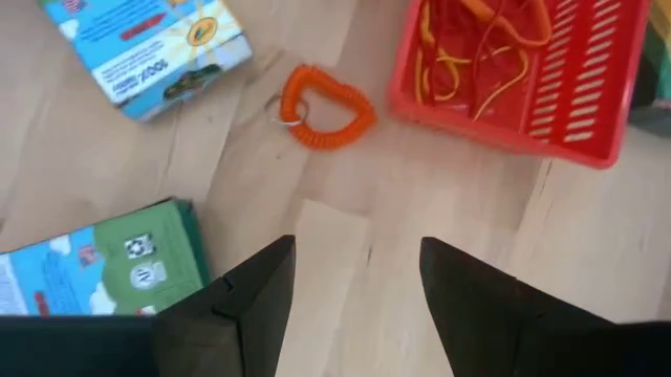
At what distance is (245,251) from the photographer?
19.1cm

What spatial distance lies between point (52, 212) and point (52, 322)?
18.7 centimetres

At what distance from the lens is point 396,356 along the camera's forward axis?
0.200 meters

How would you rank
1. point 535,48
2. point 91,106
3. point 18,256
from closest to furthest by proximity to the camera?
point 18,256, point 91,106, point 535,48

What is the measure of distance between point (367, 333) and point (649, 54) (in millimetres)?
241

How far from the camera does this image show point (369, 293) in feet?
0.653

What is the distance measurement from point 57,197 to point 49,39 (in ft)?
0.281

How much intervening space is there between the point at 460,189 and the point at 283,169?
0.355ft

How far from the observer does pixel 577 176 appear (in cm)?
22.0

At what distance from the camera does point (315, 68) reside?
192 millimetres

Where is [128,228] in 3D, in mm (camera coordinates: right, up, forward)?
(-95, -18, 159)

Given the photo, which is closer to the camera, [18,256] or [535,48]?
[18,256]

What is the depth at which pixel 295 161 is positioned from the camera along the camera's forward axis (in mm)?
197

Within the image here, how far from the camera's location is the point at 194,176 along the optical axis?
189mm

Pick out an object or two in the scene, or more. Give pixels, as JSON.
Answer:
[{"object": "red mesh tray", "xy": [533, 74]}]

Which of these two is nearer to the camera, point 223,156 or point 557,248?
point 223,156

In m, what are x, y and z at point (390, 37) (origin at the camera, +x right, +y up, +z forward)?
(0.036, 0.094, 0.207)

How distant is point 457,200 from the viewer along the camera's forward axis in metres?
0.209
